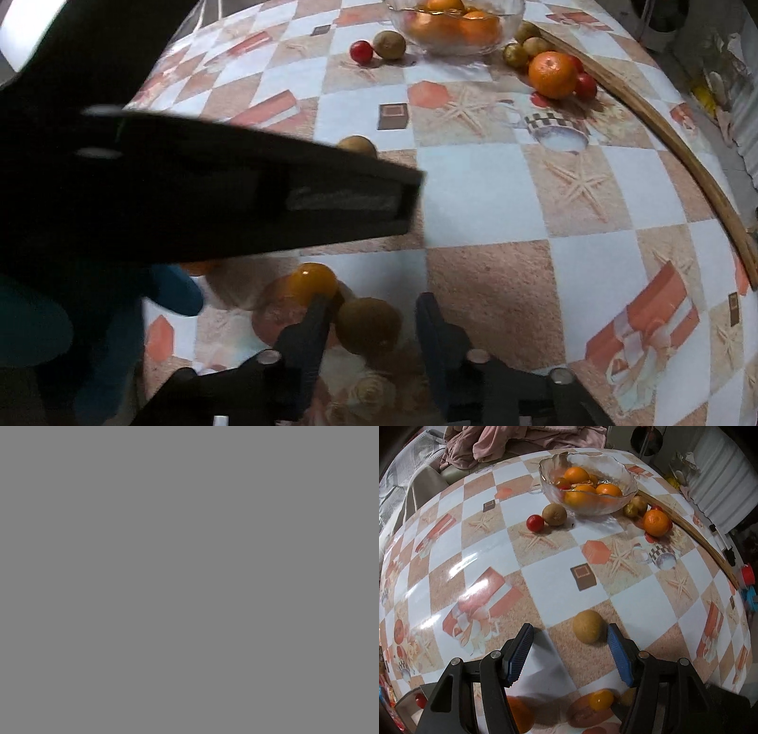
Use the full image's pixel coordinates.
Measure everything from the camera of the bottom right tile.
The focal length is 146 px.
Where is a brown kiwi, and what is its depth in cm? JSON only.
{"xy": [587, 627], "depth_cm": 11.5}
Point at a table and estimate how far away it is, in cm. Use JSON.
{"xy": [544, 577], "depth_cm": 14.0}
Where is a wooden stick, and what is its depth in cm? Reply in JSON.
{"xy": [687, 530], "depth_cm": 17.5}
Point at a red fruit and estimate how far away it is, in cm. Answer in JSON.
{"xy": [535, 522], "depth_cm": 14.2}
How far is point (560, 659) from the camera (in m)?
0.12
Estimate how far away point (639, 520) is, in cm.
17.5
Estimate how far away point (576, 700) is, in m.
0.10
